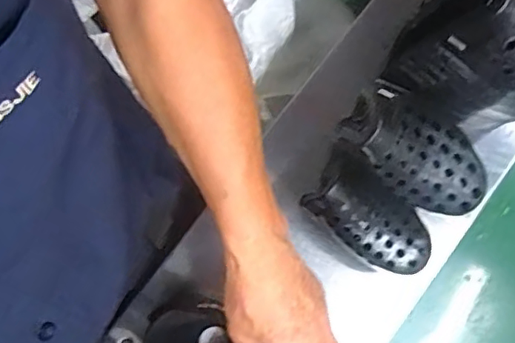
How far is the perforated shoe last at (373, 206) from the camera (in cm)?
50.0
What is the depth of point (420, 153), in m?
0.42
